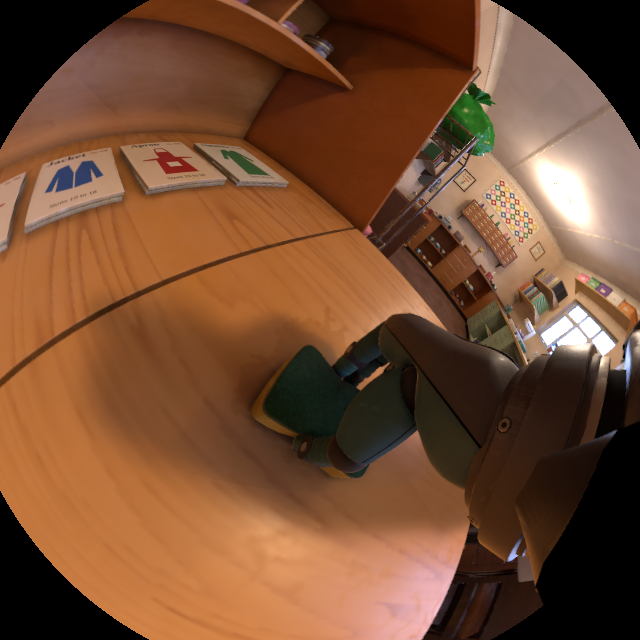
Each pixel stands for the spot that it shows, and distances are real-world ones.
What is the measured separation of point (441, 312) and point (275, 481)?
326.7 cm

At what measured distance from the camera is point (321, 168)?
457 mm

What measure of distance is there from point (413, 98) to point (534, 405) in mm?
577

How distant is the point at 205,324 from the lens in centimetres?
16.0

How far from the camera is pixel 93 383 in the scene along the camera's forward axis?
83 millimetres

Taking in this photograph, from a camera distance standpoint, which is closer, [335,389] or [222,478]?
[222,478]

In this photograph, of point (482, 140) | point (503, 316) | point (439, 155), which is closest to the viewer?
point (482, 140)

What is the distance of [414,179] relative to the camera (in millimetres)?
2477

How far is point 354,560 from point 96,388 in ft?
0.770

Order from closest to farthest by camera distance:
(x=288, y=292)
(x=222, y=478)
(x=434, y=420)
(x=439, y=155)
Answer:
1. (x=434, y=420)
2. (x=222, y=478)
3. (x=288, y=292)
4. (x=439, y=155)

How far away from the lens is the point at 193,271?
0.185 m

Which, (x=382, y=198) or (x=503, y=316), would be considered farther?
(x=503, y=316)

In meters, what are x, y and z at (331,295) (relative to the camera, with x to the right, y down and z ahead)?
(0.015, -0.031, 0.275)

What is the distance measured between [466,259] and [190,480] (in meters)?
4.109

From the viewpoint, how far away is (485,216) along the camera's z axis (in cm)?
274.1

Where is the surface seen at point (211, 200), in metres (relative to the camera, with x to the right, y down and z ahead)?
(-0.154, -0.169, 0.251)

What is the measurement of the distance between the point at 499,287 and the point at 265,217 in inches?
184.84

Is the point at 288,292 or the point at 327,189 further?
the point at 327,189

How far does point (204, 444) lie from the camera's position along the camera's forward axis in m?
0.112

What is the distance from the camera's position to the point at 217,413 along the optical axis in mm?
129

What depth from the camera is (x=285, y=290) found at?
0.765 feet

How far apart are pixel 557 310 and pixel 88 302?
427.4 cm

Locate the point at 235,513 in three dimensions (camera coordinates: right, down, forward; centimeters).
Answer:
(-5.4, 12.4, 9.4)
